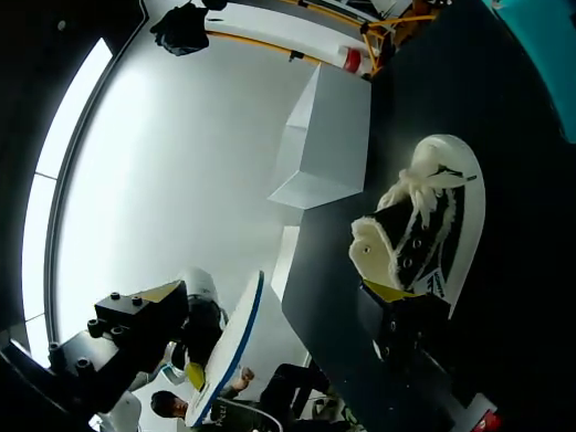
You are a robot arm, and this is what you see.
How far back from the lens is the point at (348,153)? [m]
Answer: approximately 0.451 m
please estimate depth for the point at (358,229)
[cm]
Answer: approximately 21.0 cm
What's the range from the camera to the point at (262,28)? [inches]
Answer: approximately 64.8 in
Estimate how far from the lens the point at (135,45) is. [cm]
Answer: approximately 141.6 cm
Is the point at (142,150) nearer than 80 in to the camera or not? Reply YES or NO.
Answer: YES
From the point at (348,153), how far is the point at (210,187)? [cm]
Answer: approximately 128.7 cm
